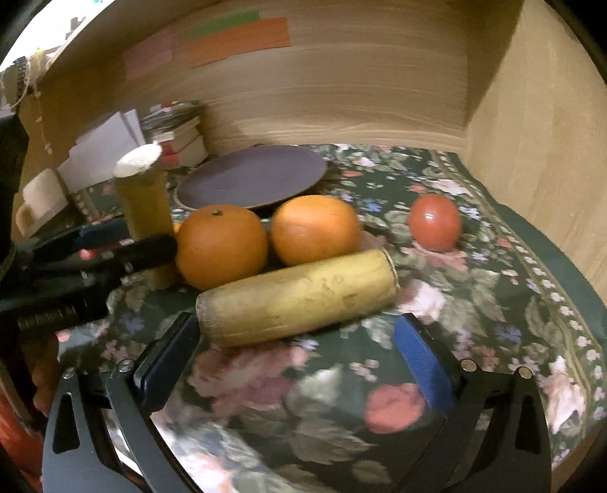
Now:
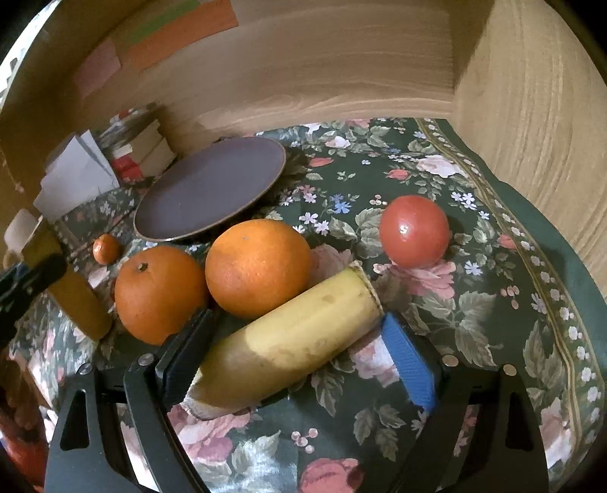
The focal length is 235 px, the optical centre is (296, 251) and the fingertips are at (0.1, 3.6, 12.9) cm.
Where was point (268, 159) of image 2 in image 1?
[310, 163]
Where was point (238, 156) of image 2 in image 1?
[280, 157]
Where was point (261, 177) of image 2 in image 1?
[304, 175]
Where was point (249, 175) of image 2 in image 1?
[290, 175]
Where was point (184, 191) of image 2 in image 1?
[226, 180]
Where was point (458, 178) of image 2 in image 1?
[465, 197]
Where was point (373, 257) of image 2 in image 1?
[401, 243]
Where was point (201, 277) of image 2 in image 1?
[265, 233]
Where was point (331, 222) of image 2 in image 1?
[365, 216]
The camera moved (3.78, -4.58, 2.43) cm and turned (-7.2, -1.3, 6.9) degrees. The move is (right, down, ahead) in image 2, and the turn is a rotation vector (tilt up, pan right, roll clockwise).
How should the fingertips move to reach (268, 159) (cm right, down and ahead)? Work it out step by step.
In image 1: (310, 163)
Lens distortion: small
Corrected for the turn = (310, 163) rotated by (7.2, 1.3, -6.9) degrees = (303, 126)
Shift in x = 303 - 268 = 35 px
Pixels from centre = 303 - 296 = 7 px
Depth = (focal length * move right - pixels from centre * move ahead) / shift = (235 * 3.78 - 7 * 2.43) / 35 = (888.3 - 17.01) / 35 = 871.29 / 35 = 24.9 cm
Right of the camera ~ -3.1 cm
Down from the camera ~ -10.4 cm
Offset = (right, down, depth) - fingertips = (-3.1, -10.4, 24.9) - (0.1, 3.6, 12.9) = (-3.2, -14.0, 12.0) cm
Between the fingers? no
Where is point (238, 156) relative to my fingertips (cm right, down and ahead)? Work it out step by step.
In image 1: (280, 157)
Lens distortion: too large to triangulate
Estimated depth ~ 28.3 cm
Right of the camera ~ -7.6 cm
Down from the camera ~ -12.5 cm
Offset = (right, down, depth) - fingertips = (-7.6, -12.5, 28.3) - (0.1, 3.6, 12.9) = (-7.7, -16.1, 15.4) cm
Between the fingers? no
